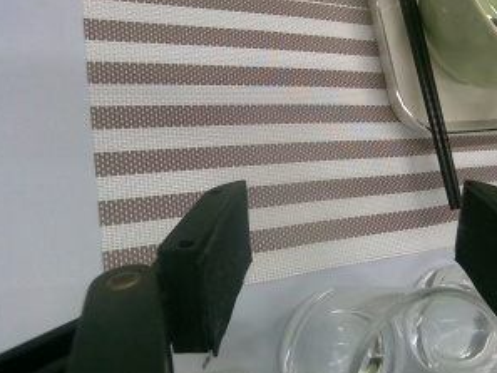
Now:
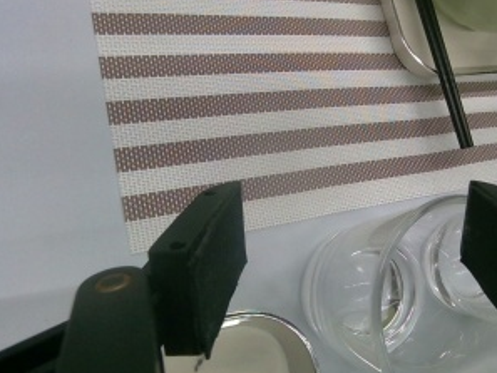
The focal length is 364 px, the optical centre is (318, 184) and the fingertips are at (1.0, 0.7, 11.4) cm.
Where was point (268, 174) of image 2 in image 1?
[254, 229]
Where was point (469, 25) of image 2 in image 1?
[466, 82]
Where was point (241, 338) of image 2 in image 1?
out of view
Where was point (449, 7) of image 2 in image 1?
[447, 64]
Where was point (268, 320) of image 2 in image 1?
out of view
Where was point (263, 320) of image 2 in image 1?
out of view
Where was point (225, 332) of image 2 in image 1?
out of view
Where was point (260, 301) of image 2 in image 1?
[236, 361]
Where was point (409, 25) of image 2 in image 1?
[404, 79]
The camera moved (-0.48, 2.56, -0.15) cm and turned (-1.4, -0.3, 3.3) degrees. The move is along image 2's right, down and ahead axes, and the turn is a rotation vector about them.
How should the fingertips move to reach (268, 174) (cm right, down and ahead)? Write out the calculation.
In image 1: (254, 229)
Lens distortion: small
Corrected for the turn = (254, 229) rotated by (1.4, 0.3, -3.3) degrees = (259, 224)
Disparity in y = 224 - 174 = 50 px
Pixels from centre = 224 - 184 = 40 px
Depth = (focal length × move down - pixels from centre × move ahead) / disparity = (364 × 2.56 - 40 × (-0.15)) / 50 = (931.84 - (-6)) / 50 = 937.84 / 50 = 18.8 cm
Right of the camera = (x - centre x) × depth / focal length = (268 - 318) × 18.8 / 364 = -2.6 cm
Down from the camera = (y - centre y) × depth / focal length = (174 - 184) × 18.8 / 364 = -0.5 cm
Offset = (right, down, depth) - fingertips = (-2.6, -0.5, 18.8) - (1.0, 0.7, 11.4) = (-3.6, -1.2, 7.4) cm
Is that point where the fingertips would close? no
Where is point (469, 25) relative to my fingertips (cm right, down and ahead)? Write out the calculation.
In image 1: (466, 82)
Lens distortion: small
Corrected for the turn = (466, 82) rotated by (1.4, 0.3, -3.3) degrees = (463, 64)
Disparity in y = 64 - 25 = 39 px
Pixels from centre = 64 - 184 = -120 px
Depth = (focal length × move down - pixels from centre × move ahead) / disparity = (364 × 2.56 - (-120) × (-0.15)) / 39 = (931.84 - 18) / 39 = 913.84 / 39 = 23.4 cm
Right of the camera = (x - centre x) × depth / focal length = (469 - 318) × 23.4 / 364 = 9.7 cm
Down from the camera = (y - centre y) × depth / focal length = (25 - 184) × 23.4 / 364 = -10.2 cm
Offset = (right, down, depth) - fingertips = (9.7, -10.2, 23.4) - (1.0, 0.7, 11.4) = (8.7, -10.9, 12.0) cm
Is that point where the fingertips would close? no
